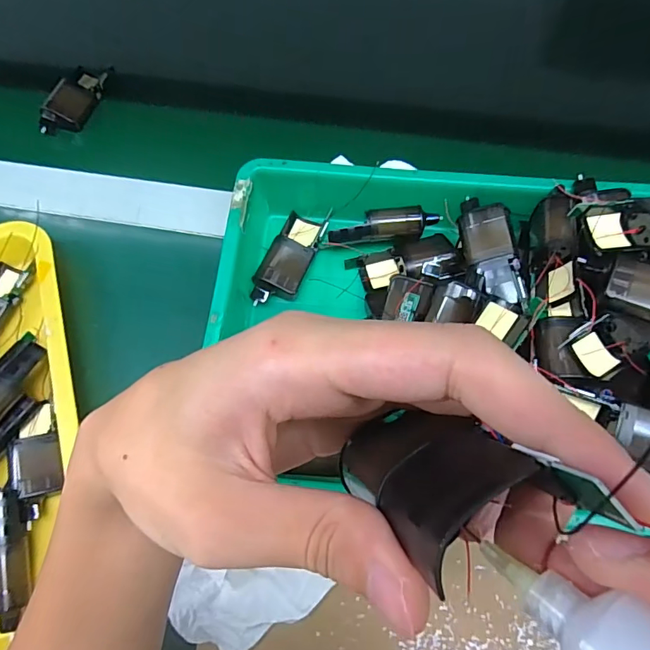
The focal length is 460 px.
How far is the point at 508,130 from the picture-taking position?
919 millimetres

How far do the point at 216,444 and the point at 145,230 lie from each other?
1.157ft

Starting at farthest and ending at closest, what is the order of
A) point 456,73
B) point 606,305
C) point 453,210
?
point 456,73 > point 453,210 > point 606,305

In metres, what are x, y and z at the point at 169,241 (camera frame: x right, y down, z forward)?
(-0.142, -0.076, 0.421)

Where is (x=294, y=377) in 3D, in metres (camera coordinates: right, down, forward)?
(-0.007, 0.012, 0.107)

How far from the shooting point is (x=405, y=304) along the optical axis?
325mm

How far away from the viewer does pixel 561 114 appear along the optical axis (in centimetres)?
87.2

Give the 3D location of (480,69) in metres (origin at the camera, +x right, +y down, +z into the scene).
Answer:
(0.289, -0.475, 0.860)

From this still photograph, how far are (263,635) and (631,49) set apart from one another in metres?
0.998

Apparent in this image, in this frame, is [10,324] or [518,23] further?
[518,23]

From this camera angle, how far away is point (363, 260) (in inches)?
15.40

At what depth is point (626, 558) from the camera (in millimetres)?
79

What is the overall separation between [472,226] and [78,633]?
0.333 m

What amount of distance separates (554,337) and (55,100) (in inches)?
19.95

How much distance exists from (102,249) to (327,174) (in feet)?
0.711

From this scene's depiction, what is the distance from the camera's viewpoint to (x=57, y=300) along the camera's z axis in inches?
14.48

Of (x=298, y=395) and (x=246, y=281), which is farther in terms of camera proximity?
(x=246, y=281)

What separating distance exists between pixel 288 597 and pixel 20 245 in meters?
0.351

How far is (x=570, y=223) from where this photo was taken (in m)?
0.321

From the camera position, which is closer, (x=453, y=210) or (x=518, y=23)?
(x=453, y=210)

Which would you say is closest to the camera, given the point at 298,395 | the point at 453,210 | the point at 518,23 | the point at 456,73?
the point at 298,395

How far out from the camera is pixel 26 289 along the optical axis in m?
0.397

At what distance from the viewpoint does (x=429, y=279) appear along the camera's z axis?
0.330 m
